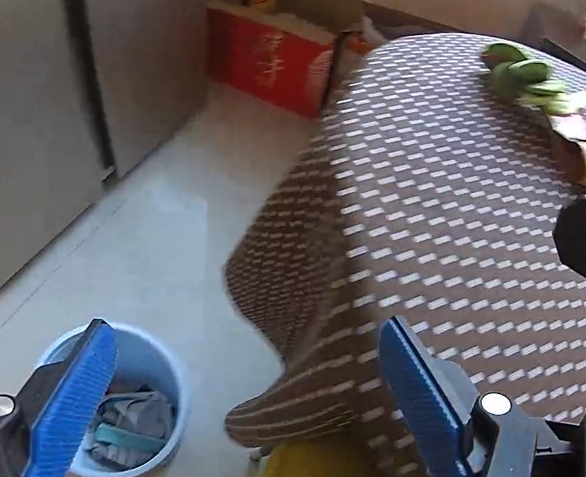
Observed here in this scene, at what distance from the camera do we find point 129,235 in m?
0.987

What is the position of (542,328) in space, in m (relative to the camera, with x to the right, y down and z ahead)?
(0.126, 0.046, 0.174)

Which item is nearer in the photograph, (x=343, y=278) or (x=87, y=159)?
(x=343, y=278)

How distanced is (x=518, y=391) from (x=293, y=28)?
121.8 cm

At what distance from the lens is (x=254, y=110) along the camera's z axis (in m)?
1.354

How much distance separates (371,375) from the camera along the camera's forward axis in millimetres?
158

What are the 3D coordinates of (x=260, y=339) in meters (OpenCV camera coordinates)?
(-0.070, 0.225, 0.893)

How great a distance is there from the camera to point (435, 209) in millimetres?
207

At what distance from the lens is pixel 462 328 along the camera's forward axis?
6.61 inches

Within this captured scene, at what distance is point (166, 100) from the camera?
108.2 centimetres

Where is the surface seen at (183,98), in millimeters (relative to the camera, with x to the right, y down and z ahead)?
(-328, -425, 1158)

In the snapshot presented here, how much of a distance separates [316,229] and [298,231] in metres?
0.031

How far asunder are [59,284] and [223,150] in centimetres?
62.6

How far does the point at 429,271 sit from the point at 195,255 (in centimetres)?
86.6

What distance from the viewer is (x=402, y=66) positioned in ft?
0.977

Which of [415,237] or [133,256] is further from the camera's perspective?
[133,256]

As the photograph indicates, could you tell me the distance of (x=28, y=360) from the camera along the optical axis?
0.740m

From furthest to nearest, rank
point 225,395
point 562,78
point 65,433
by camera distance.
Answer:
point 225,395
point 562,78
point 65,433

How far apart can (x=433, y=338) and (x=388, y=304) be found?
0.025 m

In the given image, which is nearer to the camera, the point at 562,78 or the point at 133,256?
the point at 562,78

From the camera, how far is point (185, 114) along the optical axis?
4.003ft

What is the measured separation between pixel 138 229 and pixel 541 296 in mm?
972

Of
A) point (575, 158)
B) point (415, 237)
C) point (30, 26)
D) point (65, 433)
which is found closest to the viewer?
point (65, 433)
